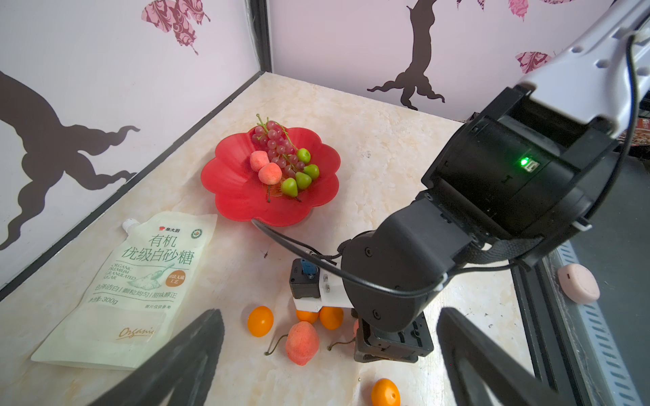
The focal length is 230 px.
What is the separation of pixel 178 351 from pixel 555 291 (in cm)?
53.3

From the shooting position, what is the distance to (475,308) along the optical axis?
0.35m

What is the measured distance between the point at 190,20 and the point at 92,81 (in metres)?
0.26

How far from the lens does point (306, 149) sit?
1.603ft

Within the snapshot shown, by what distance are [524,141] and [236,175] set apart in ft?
1.44

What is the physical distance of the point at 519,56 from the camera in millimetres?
609

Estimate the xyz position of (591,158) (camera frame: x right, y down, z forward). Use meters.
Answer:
(0.149, -0.018, 0.128)

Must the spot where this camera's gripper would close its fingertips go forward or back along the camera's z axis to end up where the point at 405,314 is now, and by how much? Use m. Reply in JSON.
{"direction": "forward", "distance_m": 0.037}

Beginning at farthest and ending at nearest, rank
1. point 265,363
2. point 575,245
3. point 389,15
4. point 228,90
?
1. point 228,90
2. point 389,15
3. point 575,245
4. point 265,363

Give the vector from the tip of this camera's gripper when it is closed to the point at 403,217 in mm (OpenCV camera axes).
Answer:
(45, -38, 39)

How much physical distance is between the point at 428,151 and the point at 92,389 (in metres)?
0.69

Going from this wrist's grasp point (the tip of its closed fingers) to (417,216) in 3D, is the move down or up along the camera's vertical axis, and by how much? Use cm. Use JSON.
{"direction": "up", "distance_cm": 3.7}

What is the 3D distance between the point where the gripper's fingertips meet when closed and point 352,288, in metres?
0.07

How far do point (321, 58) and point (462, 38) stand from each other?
41.6 cm

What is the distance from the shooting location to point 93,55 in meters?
0.37

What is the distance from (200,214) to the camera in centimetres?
40.8

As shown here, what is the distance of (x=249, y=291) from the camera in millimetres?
335

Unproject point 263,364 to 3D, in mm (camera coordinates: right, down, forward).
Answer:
(-80, 201, 283)

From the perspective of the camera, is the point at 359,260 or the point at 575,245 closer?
the point at 359,260

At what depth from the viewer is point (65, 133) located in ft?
1.18

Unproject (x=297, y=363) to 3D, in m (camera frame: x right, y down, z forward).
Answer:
(-0.037, 0.191, 0.271)

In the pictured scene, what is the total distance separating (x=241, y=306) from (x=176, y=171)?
304 millimetres

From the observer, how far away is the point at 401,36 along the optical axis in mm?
656

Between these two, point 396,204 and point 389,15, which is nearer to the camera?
point 396,204

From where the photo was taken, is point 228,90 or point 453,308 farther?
point 228,90

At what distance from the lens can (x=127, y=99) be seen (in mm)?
436

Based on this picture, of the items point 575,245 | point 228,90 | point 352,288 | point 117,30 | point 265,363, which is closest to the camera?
point 352,288
